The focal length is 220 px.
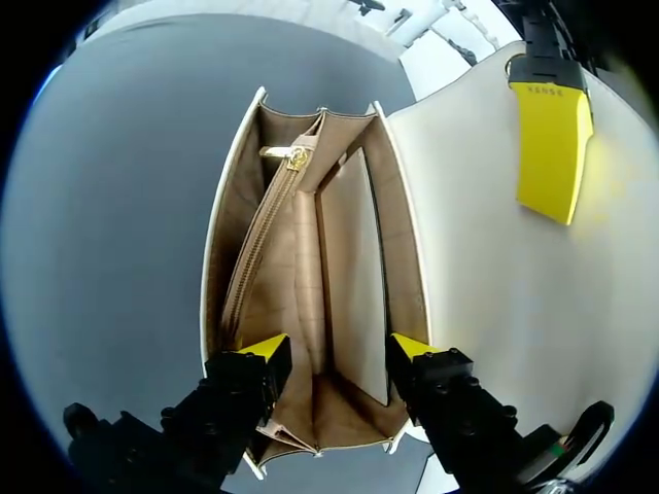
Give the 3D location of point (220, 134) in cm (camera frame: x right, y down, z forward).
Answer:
(-12.2, -12.3, 17.2)

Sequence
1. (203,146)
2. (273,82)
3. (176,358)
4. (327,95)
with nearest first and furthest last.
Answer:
(176,358), (203,146), (273,82), (327,95)

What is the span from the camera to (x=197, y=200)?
0.514 ft

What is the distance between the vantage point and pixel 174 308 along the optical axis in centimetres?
13.5

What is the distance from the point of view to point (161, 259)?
0.442 ft

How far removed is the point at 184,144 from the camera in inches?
5.96

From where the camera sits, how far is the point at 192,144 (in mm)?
156

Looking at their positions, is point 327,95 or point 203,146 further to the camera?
point 327,95

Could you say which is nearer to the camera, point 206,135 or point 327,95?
point 206,135

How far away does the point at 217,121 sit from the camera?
0.559ft

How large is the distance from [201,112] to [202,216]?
125 millimetres

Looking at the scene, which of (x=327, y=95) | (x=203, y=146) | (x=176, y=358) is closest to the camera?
(x=176, y=358)

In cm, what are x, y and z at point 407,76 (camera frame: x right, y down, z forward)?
(16.5, -44.3, 38.6)

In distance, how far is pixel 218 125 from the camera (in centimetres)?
17.1

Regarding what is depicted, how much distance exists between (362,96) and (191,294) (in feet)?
1.175

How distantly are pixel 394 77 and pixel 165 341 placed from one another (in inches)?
22.91

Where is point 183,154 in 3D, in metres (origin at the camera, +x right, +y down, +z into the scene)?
(-0.149, -0.096, 0.151)

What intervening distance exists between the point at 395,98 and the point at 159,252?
44.2cm

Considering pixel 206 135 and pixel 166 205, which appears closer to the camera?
pixel 166 205

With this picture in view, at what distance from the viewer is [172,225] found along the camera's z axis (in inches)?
5.62

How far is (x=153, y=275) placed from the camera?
129mm

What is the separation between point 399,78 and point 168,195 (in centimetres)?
50.0

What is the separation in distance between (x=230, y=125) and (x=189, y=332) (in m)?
0.204
